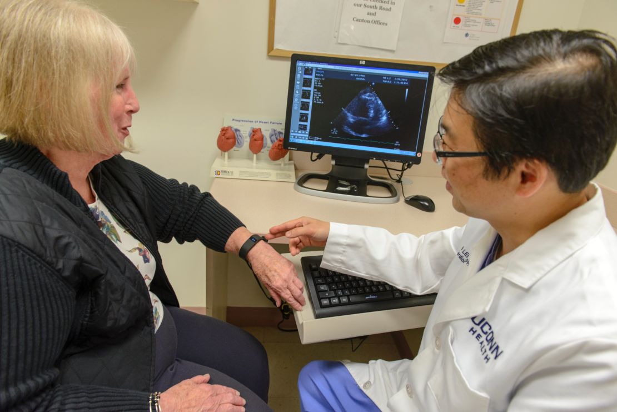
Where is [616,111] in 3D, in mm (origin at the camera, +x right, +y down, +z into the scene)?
(450, -138, 564)

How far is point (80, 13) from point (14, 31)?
0.12 meters

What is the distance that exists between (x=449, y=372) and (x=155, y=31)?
1498mm

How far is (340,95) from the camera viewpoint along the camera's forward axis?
148 centimetres

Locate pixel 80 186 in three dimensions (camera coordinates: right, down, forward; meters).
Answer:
(-0.52, -0.04, 0.89)

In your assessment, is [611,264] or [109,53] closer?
[611,264]

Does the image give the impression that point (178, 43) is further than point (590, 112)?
Yes

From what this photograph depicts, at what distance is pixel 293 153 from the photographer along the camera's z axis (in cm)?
171

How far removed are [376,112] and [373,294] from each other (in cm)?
76

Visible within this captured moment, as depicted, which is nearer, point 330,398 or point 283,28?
point 330,398

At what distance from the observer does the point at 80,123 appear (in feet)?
2.51

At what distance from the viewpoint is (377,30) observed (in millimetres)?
1525

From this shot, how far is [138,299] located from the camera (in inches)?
33.6

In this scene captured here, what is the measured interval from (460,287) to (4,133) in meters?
0.96

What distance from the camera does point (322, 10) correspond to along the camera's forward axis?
4.86 ft

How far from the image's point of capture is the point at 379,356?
6.39 feet

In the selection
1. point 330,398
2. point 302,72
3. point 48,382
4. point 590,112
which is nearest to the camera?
point 590,112

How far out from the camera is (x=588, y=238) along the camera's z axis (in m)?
0.64

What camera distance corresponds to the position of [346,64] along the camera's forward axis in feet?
4.75

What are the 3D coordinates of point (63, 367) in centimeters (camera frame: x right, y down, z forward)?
(-50, 33, 78)

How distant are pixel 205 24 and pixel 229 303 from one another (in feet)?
4.34

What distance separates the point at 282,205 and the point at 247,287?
75 cm

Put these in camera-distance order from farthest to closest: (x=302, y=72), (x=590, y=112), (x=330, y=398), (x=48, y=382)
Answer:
(x=302, y=72) > (x=330, y=398) > (x=48, y=382) > (x=590, y=112)
